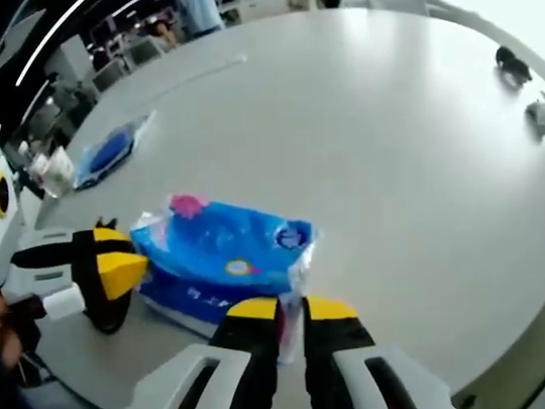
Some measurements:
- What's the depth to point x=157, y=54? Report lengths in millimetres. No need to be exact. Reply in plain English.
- Close to 1629 mm.
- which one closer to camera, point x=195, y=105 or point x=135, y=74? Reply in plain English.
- Point x=195, y=105 is nearer.
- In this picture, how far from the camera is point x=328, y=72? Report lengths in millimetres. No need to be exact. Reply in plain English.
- Around 278 mm.
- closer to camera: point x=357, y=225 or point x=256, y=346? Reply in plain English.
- Should be point x=256, y=346.
